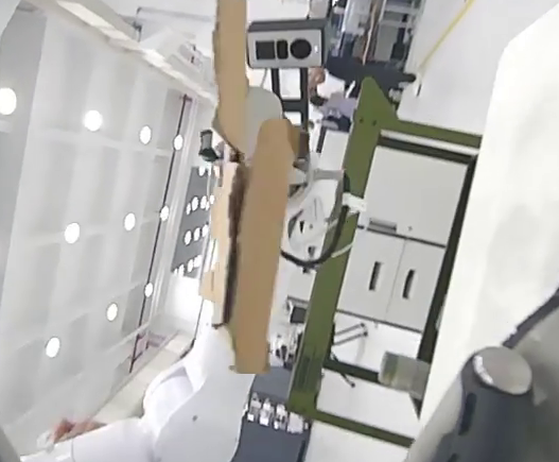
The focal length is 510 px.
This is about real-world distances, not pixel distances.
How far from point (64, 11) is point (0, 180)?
1.671 meters

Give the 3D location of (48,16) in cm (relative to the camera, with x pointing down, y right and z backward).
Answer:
(-203.2, -217.8, -451.1)

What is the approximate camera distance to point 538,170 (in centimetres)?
49.0

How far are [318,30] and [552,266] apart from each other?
0.273 metres

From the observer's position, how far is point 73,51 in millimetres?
4879

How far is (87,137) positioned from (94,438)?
209.25 inches

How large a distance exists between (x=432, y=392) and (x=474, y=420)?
678mm

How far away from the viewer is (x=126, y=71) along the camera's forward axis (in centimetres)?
576.8

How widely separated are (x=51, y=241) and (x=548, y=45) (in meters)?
5.386

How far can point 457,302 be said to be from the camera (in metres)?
0.657

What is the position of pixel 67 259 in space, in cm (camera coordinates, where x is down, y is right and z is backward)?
(30.1, -237.3, -551.7)

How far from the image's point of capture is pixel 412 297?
1.764 metres

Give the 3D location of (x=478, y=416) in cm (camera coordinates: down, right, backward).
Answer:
(2.7, 2.9, -7.5)

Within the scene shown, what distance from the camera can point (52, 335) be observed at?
5.543 m

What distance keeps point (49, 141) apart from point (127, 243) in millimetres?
1962

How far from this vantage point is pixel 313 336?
987 millimetres

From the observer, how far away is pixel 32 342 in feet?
17.364

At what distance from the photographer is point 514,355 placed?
81 millimetres
